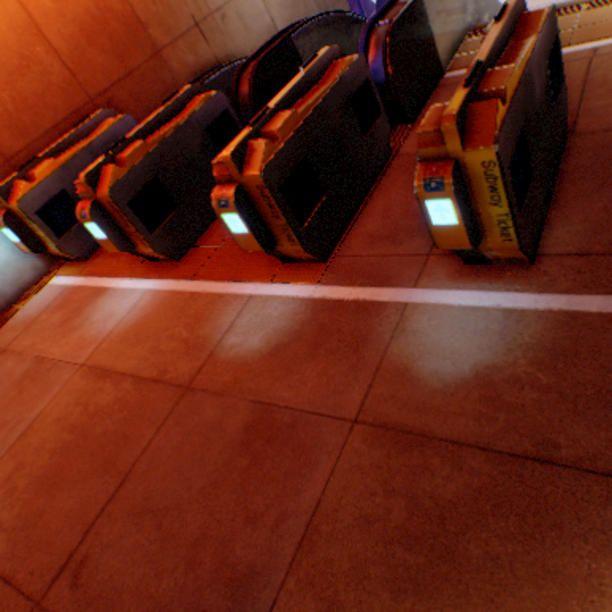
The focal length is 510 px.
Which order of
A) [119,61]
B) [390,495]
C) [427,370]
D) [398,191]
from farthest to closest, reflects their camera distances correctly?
[119,61] > [398,191] > [427,370] > [390,495]

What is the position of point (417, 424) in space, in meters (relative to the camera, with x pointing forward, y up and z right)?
(2.92, -0.67, 0.65)

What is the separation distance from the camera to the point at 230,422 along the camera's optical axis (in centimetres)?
361

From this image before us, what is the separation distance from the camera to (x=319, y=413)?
3.31m

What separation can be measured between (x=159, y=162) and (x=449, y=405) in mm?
3916

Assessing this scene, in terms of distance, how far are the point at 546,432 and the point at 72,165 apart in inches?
241

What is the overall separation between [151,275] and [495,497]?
4309 millimetres

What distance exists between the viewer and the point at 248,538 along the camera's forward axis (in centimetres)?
294

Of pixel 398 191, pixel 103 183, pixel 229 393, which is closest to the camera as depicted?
pixel 229 393

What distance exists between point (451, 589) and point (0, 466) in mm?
3755

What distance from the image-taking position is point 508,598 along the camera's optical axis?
2.16 m

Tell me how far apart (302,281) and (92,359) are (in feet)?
7.08

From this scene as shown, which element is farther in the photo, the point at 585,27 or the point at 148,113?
the point at 148,113

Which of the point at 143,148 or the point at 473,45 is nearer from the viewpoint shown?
the point at 143,148

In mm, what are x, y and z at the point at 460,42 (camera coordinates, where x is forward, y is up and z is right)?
(6497, 3597, 2110)

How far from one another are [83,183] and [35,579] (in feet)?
10.7

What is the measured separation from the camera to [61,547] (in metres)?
3.53

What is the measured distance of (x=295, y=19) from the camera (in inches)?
412

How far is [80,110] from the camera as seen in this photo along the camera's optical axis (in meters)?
7.13

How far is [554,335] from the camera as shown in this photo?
289 cm

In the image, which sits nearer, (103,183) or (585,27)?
(103,183)

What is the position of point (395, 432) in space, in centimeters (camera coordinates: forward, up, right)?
(295, -72, 53)

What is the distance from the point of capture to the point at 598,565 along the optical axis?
6.82ft
